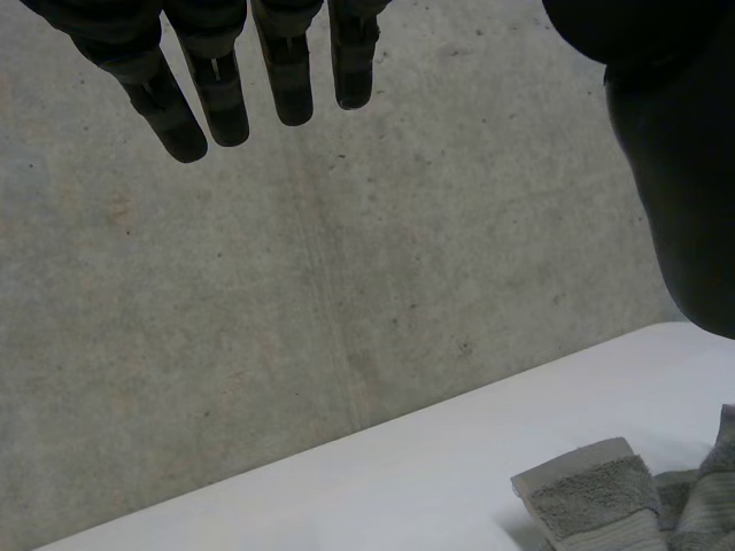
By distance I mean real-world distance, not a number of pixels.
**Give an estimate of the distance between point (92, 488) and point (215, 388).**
20.1 cm

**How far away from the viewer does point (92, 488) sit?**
60.0 cm

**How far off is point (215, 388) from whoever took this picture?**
64.7 cm

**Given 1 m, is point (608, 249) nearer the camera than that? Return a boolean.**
true

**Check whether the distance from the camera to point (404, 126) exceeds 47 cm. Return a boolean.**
true

